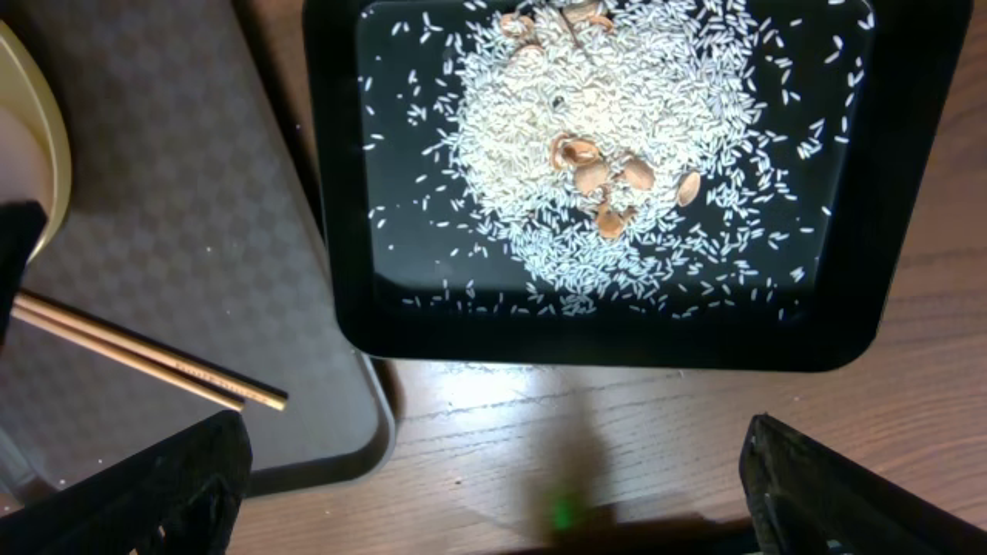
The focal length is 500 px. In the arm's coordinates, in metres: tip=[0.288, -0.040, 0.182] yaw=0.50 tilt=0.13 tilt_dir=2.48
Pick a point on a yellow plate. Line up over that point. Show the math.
Yellow plate: at (25, 91)
Going straight down, the gripper lands at: (509, 233)
Gap right in the picture ≈ -0.261 m
Gap up in the picture ≈ 0.074 m
Picture right, in the arm's axes = (cos(yaw), sin(yaw)) = (cos(0.50), sin(0.50)) = (0.878, 0.479)
Picture up, in the arm's axes = (-sin(yaw), cos(yaw)) = (-0.479, 0.878)
Move = gap right * picture right + gap up * picture up = -0.261 * (0.878, 0.479) + 0.074 * (-0.479, 0.878) = (-0.265, -0.060) m
Goal = tip + move = (0.288, -0.040) + (-0.265, -0.060) = (0.023, -0.100) m
Length of the move = sqrt((-0.265)^2 + (-0.060)^2) = 0.272 m
Lined up before moving (within 0.02 m)? 0.272 >= 0.02, so no
